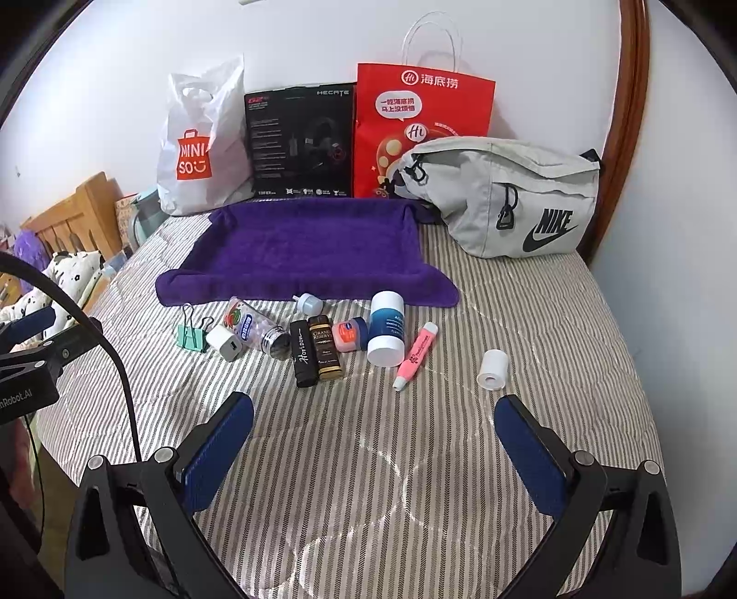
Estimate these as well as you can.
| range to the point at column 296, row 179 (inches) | 19.6 |
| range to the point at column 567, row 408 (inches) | 9.6 |
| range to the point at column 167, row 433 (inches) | 8.2 |
